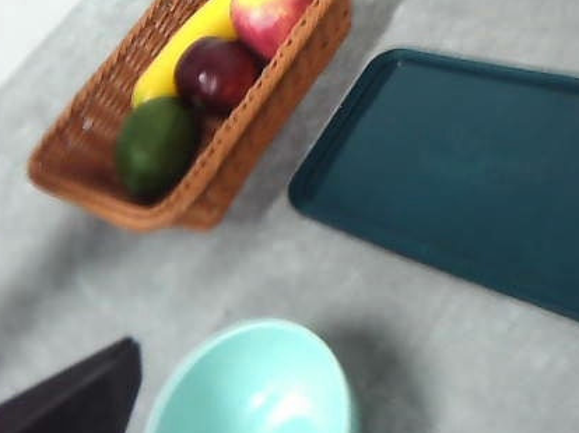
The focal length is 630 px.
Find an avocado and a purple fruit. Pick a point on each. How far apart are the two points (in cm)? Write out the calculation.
Avocado: at (155, 145), depth: about 48.8 cm
Purple fruit: at (216, 73), depth: about 49.0 cm
Offset across the image: about 7.3 cm
Depth offset = 49.0 - 48.8 = 0.2 cm
Straight-line distance = sqrt(offset across the image^2 + depth offset^2) = sqrt(7.3^2 + 0.2^2) = 7.3 cm
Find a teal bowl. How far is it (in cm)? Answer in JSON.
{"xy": [251, 429], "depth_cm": 38.0}
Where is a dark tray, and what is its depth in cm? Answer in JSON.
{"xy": [518, 178], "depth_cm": 40.5}
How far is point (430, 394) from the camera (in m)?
0.356
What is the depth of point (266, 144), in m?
0.506
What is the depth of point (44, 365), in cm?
47.7
